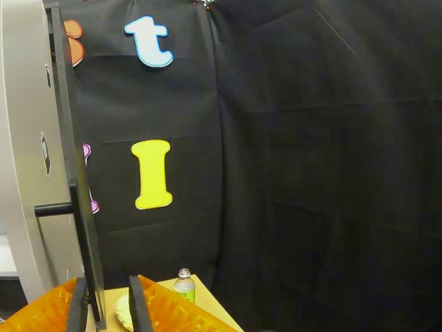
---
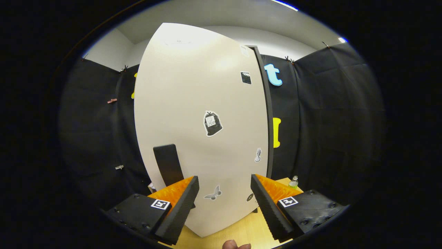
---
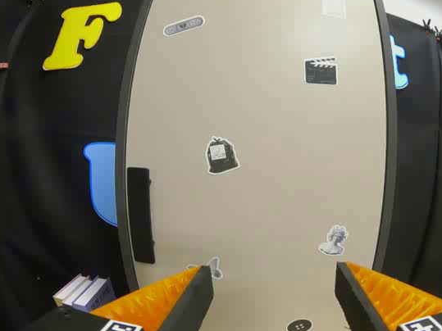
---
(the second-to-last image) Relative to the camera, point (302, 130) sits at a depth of 93.3 cm.
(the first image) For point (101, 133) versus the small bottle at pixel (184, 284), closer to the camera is the small bottle at pixel (184, 284).
